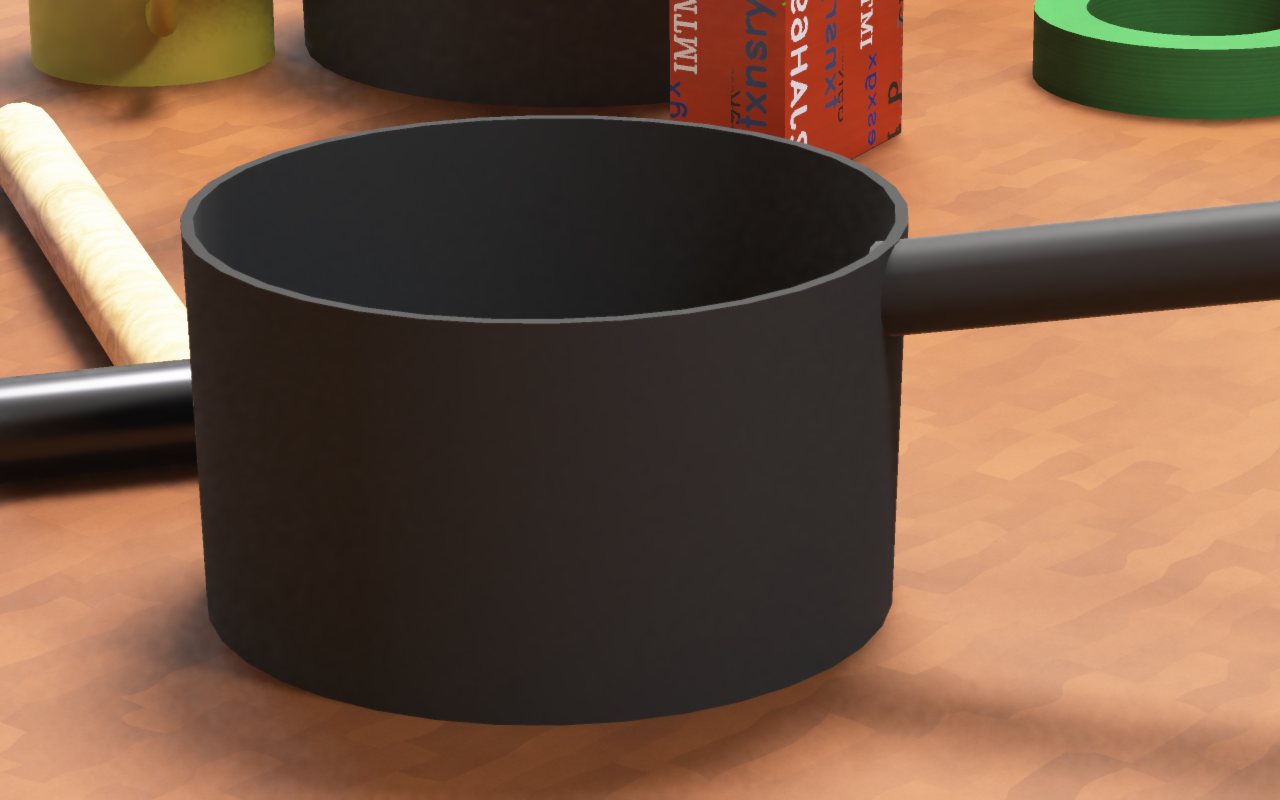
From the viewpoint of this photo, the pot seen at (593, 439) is 93.5 centimeters away.
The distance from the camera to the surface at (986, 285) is 96.6 centimeters.
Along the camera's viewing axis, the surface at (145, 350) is 114.0 centimeters out.
